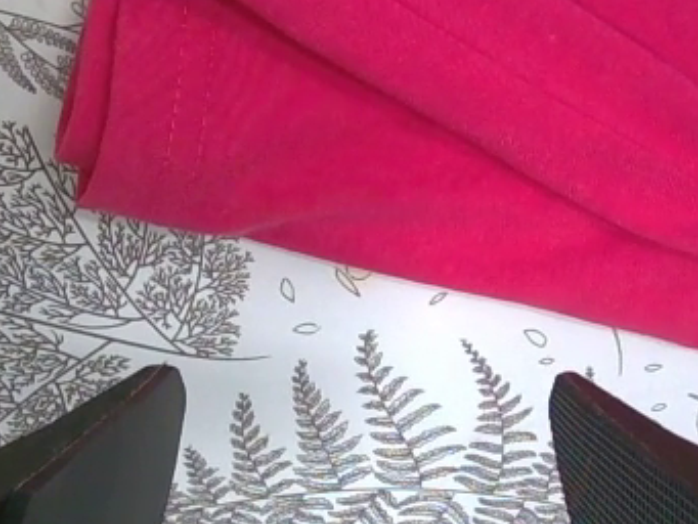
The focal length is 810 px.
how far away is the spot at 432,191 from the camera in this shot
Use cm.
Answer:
19.8 cm
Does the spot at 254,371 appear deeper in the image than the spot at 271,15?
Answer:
yep
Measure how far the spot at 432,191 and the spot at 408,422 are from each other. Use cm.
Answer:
7.1 cm
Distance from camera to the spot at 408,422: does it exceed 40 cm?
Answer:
nope
